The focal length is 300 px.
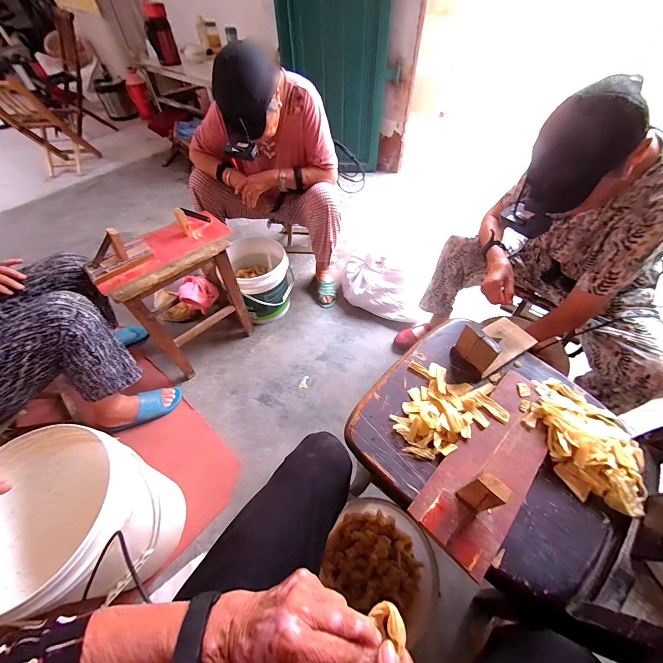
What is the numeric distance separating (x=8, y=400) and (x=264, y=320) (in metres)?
0.74

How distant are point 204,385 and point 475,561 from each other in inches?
36.09

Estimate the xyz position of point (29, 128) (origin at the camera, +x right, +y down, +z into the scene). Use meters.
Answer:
(-1.758, -1.184, 1.728)

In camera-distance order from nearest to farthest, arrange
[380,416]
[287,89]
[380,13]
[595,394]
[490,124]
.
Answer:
[380,416] < [595,394] < [287,89] < [380,13] < [490,124]

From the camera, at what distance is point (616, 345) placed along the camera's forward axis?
0.68m

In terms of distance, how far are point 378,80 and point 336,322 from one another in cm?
145.0

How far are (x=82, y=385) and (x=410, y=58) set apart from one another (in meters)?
2.05

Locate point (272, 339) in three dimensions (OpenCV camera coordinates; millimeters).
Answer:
(-235, 32, 1178)

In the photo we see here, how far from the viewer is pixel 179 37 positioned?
193.9cm

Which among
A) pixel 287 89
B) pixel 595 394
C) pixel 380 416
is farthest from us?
pixel 287 89

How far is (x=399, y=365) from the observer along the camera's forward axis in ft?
2.04

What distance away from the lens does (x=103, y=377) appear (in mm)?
789

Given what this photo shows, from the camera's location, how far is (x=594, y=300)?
65.8 centimetres

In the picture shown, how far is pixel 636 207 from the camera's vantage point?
58.6 cm

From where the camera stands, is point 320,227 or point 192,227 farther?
point 320,227

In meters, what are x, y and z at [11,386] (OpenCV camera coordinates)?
(-0.722, 0.124, 0.669)

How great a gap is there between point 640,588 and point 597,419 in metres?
0.57

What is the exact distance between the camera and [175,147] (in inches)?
81.21

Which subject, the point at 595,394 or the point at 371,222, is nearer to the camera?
the point at 595,394

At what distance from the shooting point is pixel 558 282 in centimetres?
81.3

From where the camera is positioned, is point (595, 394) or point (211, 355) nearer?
point (595, 394)

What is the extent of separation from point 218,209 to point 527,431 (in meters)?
1.27

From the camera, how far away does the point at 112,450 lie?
22.53 inches
